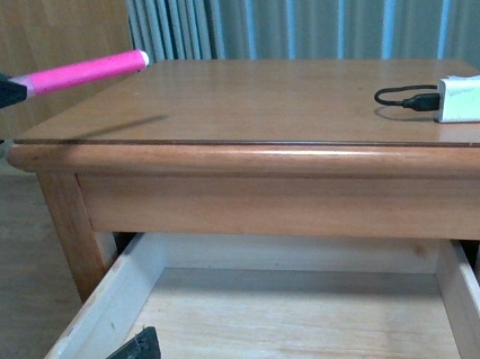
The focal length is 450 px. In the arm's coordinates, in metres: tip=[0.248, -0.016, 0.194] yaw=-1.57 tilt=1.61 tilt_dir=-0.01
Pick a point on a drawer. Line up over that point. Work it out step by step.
Drawer: at (299, 340)
Spot straight below the gripper: below the picture
Gap right in the picture ≈ -0.016 m
Gap up in the picture ≈ 0.269 m
Picture right, in the arm's axes = (cos(yaw), sin(yaw)) = (cos(-1.57), sin(-1.57)) = (0.001, -1.000)
Picture up, in the arm's axes = (-sin(yaw), cos(yaw)) = (1.000, 0.001)
Move = gap right · picture right + gap up · picture up = -0.016 · (0.001, -1.000) + 0.269 · (1.000, 0.001) = (0.269, 0.016) m
New position = tip + move = (0.248, -0.016) + (0.269, 0.016) = (0.517, 0.000) m
Distance to move = √(0.269² + 0.016²) = 0.269 m
Lined up to begin with (within 0.02 m)? 0.269 ≥ 0.02, so no
